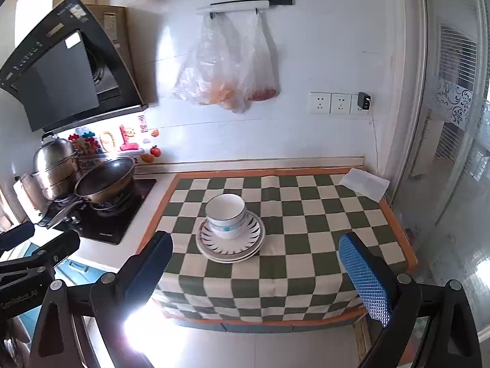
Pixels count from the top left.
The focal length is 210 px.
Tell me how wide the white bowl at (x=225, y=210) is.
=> Approx. 11.2 cm.
